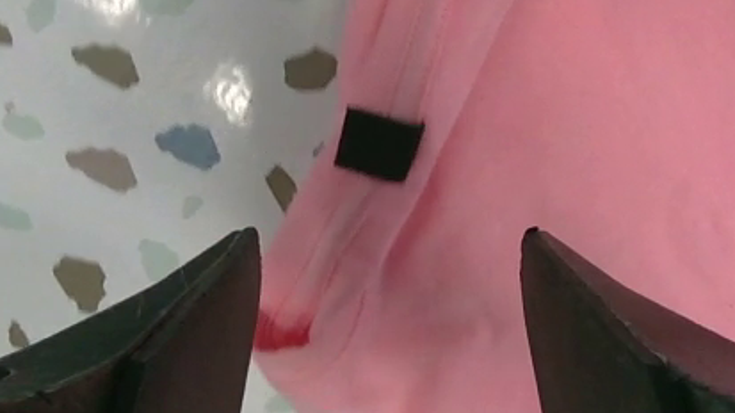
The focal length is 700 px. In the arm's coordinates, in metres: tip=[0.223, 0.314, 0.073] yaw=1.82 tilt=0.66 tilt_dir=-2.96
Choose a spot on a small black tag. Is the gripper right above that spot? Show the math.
Small black tag: pixel (379, 145)
Going straight down, the gripper lands at: (381, 197)
Error right in the image: about -0.001 m
Error up in the image: about 0.016 m
Image right, in the arm's axes = (cos(yaw), sin(yaw)) = (cos(1.82), sin(1.82)) = (-0.247, 0.969)
Image up, in the arm's axes = (-sin(yaw), cos(yaw)) = (-0.969, -0.247)
Move = error right * image right + error up * image up = -0.001 * (-0.247, 0.969) + 0.016 * (-0.969, -0.247) = (-0.015, -0.005) m
Goal = tip + move = (0.223, 0.314) + (-0.015, -0.005) = (0.208, 0.309) m
Distance to move = sqrt((-0.015)^2 + (-0.005)^2) = 0.016 m
Lined up (within 0.02 m)? 0.016 < 0.02, so yes
